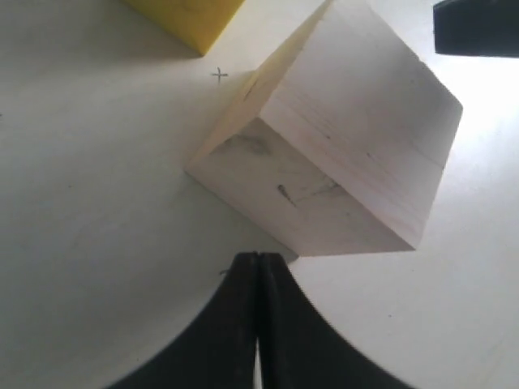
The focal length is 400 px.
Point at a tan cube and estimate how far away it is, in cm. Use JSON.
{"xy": [328, 150], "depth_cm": 13.4}
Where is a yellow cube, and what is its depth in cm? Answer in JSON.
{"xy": [197, 20], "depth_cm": 19.2}
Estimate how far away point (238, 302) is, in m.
0.086
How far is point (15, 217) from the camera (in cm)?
15.9
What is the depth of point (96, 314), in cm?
16.5
